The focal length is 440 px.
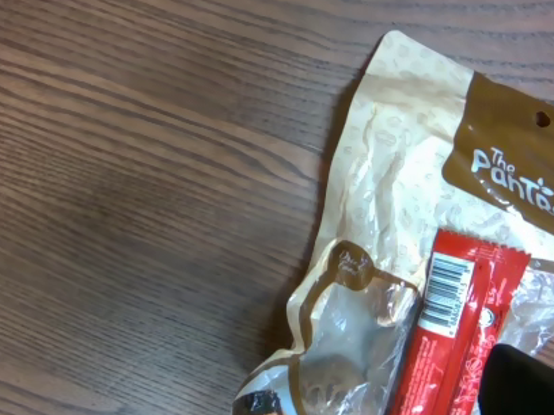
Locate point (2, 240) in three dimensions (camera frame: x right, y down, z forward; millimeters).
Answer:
(-148, 18, 220)

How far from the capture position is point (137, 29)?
210 millimetres

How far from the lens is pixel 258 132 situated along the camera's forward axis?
217 millimetres

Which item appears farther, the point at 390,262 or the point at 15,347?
the point at 15,347

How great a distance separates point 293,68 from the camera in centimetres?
21.4

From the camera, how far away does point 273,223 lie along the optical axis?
222 mm

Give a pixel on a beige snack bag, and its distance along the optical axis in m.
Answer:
(399, 229), 0.193 m

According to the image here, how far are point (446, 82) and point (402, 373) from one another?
13.3 cm

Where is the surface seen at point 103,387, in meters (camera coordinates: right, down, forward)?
(-0.095, 0.099, 0.231)

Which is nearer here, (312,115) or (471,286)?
(471,286)

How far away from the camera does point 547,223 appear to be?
195mm

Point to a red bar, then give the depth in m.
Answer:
[455, 338], 0.191 m

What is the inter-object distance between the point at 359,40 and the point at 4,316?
0.767ft

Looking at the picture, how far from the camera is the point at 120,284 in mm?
224

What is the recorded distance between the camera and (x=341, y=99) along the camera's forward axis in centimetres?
21.6

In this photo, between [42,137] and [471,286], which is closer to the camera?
[471,286]

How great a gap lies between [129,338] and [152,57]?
14.6 centimetres

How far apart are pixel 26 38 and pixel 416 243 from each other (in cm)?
21.0

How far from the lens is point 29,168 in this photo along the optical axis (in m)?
0.216
